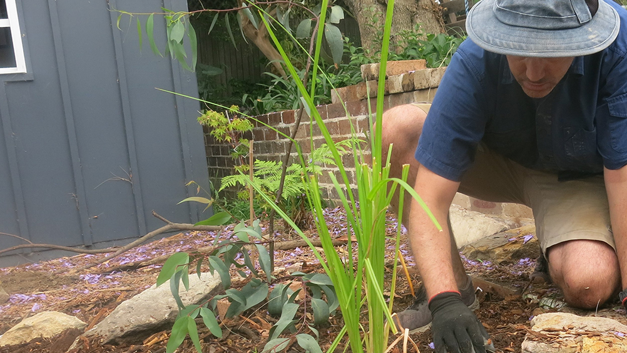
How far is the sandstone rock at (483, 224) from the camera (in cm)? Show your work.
Edges: (451, 226), (509, 226)
True span ≈ 35.3 cm
Apparent span = 509 − 451 = 58 px
Focal length ≈ 540 px
Distance from the camera = focal length × true span ÷ apparent span = 540 × 35.3 ÷ 58 = 328.7 cm
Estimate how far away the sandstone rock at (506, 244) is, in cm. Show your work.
Edges: (466, 257), (537, 240)
True span ≈ 36.5 cm
Apparent span = √((537 − 466)² + (257 − 240)²) = 73 px
Distance from the camera = focal length × true span ÷ apparent span = 540 × 36.5 ÷ 73 = 270.0 cm
